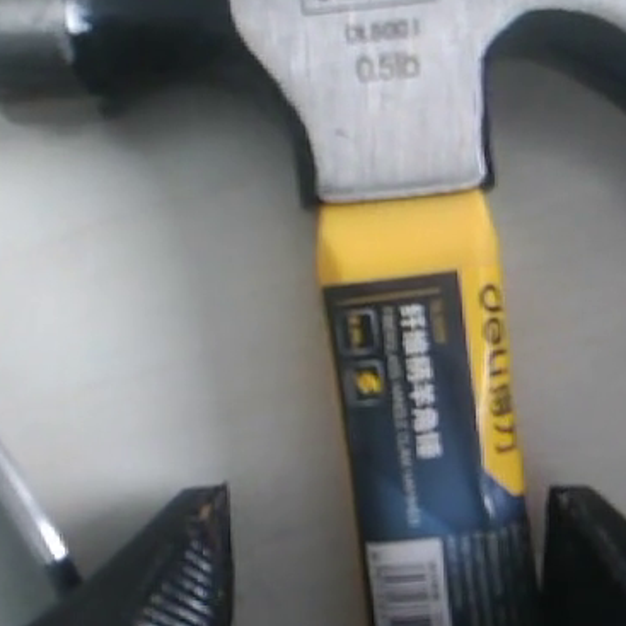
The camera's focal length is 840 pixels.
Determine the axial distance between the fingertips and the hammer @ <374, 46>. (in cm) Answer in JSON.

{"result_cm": 0.7}

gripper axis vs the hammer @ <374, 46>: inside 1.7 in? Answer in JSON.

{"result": false}

